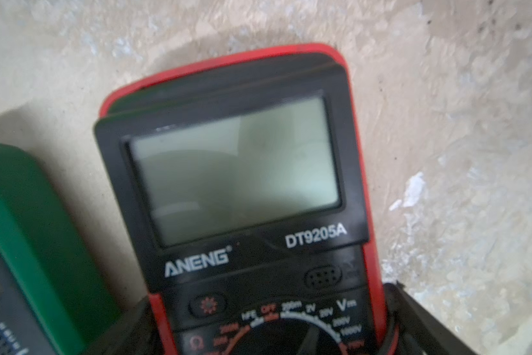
- In an unmirrored copy of the camera image, which side of the green multimeter located at column 43, row 303 would the red multimeter located at column 238, row 244 appear on: left or right? Answer in JSON.
- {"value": "right"}
- Asked which side of the green multimeter located at column 43, row 303 the red multimeter located at column 238, row 244 is on, which answer would be the truth, left or right? Answer in JSON.
- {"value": "right"}
